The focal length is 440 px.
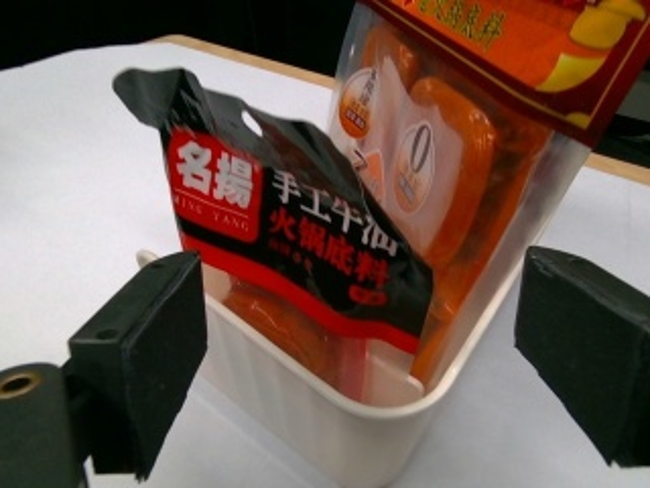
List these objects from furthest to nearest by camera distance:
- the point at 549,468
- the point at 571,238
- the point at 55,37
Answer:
the point at 55,37 → the point at 571,238 → the point at 549,468

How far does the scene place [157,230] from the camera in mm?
323

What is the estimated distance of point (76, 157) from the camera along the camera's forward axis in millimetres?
399

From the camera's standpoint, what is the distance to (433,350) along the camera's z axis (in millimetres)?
164

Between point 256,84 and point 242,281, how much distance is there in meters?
0.430

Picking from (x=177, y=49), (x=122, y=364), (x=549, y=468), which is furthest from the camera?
(x=177, y=49)

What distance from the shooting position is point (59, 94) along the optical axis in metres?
0.500

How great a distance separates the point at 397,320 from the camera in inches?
5.21

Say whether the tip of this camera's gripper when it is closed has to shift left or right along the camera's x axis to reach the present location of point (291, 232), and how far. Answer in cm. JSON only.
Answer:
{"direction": "left", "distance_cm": 1.9}

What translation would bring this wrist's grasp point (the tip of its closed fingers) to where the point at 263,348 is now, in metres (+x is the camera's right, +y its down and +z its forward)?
(-0.029, 0.028, 0.032)

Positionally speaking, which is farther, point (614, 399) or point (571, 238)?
point (571, 238)

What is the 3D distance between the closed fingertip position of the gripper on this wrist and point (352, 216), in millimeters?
18

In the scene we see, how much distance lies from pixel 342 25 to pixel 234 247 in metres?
1.668

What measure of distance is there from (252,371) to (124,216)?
217 millimetres

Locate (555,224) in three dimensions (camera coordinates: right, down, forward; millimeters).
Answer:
(179, -15, 341)

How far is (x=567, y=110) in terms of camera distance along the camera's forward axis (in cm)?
11.5

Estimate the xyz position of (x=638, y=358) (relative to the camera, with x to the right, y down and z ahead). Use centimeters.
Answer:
(4.8, 1.7, 6.7)

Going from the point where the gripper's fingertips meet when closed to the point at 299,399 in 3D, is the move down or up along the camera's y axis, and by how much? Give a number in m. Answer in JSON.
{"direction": "down", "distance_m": 0.048}

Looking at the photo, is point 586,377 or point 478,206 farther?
point 478,206

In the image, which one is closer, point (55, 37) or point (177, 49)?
point (177, 49)

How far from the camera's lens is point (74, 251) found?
0.305m

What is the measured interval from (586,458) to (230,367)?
0.173 metres

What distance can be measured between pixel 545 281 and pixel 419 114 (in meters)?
0.102

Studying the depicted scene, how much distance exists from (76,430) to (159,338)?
2.0 cm

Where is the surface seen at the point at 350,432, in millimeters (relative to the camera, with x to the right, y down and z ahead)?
(8, 62, 144)

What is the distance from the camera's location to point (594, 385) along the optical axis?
7.6 centimetres

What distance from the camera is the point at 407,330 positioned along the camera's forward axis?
0.133 m
